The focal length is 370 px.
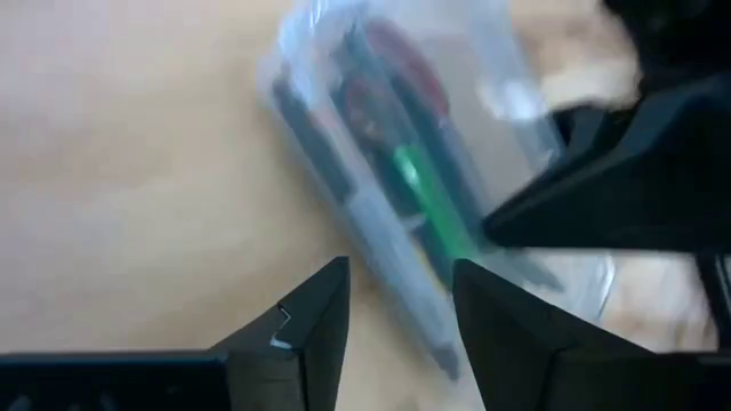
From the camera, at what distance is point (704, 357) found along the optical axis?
0.035 metres

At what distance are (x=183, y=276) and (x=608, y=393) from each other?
0.133 metres

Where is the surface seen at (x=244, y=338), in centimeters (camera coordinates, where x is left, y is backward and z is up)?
(2.1, -6.1, -2.1)

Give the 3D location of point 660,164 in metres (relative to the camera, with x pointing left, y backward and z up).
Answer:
(-0.098, -0.123, 0.015)

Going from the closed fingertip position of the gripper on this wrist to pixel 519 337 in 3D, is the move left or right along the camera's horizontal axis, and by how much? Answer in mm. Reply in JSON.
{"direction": "right", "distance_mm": 18}

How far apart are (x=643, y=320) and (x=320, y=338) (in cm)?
47.8

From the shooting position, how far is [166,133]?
140 millimetres

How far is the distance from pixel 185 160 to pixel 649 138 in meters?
0.167

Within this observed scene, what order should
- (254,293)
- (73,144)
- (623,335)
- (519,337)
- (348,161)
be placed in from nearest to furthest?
(519,337), (73,144), (254,293), (348,161), (623,335)

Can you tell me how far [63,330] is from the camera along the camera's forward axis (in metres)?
0.113

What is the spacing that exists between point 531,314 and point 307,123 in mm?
130

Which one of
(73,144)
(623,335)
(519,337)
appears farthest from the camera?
(623,335)

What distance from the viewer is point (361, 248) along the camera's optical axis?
0.615 ft

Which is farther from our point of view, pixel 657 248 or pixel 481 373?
pixel 657 248

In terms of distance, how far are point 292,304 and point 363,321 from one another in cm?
11.4

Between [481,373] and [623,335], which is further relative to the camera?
[623,335]

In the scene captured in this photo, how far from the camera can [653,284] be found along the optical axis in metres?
0.449

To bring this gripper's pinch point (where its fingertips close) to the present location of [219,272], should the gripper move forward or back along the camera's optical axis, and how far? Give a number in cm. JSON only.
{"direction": "forward", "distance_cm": 3.4}

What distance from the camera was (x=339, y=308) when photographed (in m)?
0.085

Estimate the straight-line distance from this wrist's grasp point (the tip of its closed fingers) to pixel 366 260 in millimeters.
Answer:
80

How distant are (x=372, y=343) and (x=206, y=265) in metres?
0.089

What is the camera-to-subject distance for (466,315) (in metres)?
0.094

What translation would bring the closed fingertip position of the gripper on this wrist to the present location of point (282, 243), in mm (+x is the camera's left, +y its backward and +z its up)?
(48, -53, 4)

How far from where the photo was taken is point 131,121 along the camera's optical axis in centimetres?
13.3

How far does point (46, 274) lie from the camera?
11.3 cm

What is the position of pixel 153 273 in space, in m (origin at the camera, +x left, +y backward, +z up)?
(0.076, -0.130, -0.022)

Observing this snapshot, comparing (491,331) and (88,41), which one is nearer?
(491,331)
